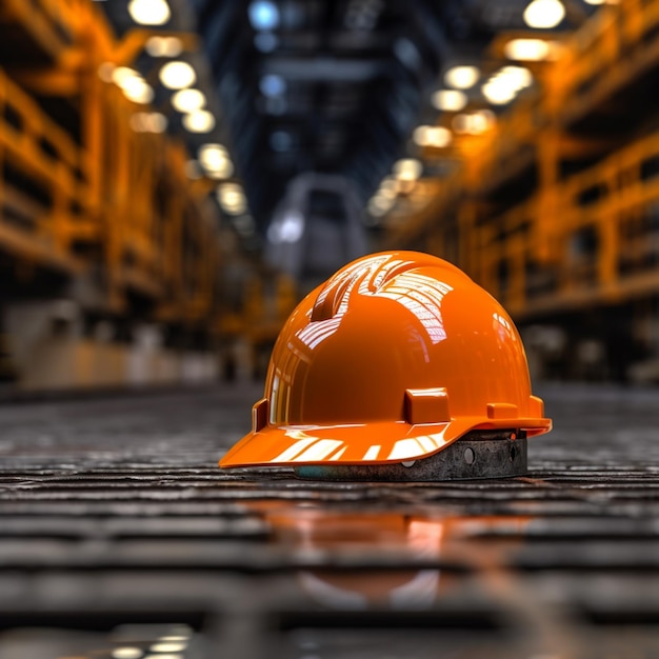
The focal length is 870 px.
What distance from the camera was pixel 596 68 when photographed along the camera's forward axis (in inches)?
373

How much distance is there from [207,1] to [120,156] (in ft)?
22.1

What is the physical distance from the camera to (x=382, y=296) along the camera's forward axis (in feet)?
5.95

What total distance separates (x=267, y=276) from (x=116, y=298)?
575 centimetres

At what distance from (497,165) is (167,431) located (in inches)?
427

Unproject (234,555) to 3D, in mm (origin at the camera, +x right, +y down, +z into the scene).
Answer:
(-114, 271, 1048)

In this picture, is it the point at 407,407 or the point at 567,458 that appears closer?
the point at 407,407

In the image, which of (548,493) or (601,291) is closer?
(548,493)

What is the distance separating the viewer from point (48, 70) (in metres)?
8.34

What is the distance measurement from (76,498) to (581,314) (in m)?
11.9

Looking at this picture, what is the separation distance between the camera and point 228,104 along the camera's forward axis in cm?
2089

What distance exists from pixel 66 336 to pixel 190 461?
705 cm

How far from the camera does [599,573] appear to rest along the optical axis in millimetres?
955

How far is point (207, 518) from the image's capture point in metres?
1.30

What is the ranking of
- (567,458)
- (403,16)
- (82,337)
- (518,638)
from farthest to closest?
(403,16) → (82,337) → (567,458) → (518,638)

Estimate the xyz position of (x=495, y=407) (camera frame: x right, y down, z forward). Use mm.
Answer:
(340, 161, 1794)

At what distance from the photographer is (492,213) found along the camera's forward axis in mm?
16203

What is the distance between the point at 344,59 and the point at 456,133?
5.96 meters

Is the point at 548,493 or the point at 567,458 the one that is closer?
the point at 548,493

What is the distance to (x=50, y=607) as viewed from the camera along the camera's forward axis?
83 centimetres

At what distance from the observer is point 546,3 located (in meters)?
8.75

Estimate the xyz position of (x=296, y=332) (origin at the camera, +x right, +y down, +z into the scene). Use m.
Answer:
(-0.07, 0.01, 1.92)

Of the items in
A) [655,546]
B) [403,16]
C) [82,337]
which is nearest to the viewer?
[655,546]
